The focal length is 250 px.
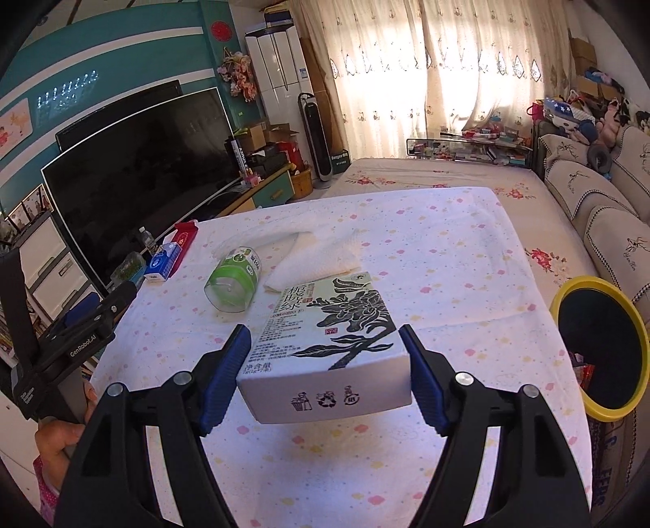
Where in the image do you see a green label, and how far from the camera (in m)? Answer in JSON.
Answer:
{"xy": [233, 280], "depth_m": 0.264}

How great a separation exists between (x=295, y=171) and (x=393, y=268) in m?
2.16

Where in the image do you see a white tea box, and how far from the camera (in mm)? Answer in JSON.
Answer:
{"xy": [325, 337], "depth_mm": 107}

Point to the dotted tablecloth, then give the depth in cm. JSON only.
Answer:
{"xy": [427, 252], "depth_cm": 28.3}

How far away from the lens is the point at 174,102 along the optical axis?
1.24 meters

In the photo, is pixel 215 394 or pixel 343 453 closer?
pixel 215 394

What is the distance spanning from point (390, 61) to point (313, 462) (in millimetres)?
2855

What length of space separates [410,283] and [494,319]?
0.10 meters

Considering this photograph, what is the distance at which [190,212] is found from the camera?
61.96 inches

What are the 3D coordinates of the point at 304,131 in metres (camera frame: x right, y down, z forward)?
(-0.169, -1.284, 2.151)

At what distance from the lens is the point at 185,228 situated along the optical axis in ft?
1.49

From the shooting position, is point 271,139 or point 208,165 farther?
point 271,139

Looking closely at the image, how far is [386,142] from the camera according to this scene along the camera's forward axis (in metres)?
2.43

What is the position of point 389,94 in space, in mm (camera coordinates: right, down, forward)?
(692, -1775, 2073)

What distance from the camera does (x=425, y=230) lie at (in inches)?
12.06

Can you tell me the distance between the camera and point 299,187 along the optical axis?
7.324 ft

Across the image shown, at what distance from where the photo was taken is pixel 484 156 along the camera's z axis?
175.5cm

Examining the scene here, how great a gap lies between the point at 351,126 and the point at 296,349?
2858 millimetres

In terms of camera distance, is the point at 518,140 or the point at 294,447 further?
the point at 518,140

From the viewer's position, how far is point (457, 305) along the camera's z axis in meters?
0.22
